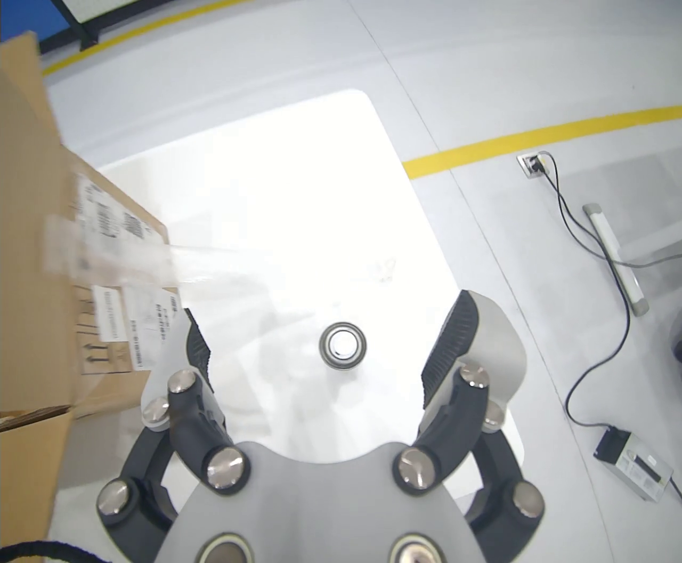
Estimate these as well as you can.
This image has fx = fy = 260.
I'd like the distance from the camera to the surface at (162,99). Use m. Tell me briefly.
The depth of the surface at (162,99) is 1.244 m.
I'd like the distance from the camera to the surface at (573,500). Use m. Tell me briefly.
The depth of the surface at (573,500) is 0.712 m.
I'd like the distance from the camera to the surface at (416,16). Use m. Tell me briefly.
The depth of the surface at (416,16) is 1.365 m.
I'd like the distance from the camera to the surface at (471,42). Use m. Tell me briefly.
The depth of the surface at (471,42) is 1.300 m.
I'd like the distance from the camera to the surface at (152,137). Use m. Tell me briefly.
The depth of the surface at (152,137) is 1.178 m.
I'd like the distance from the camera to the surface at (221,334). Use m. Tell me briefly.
The depth of the surface at (221,334) is 0.330 m.
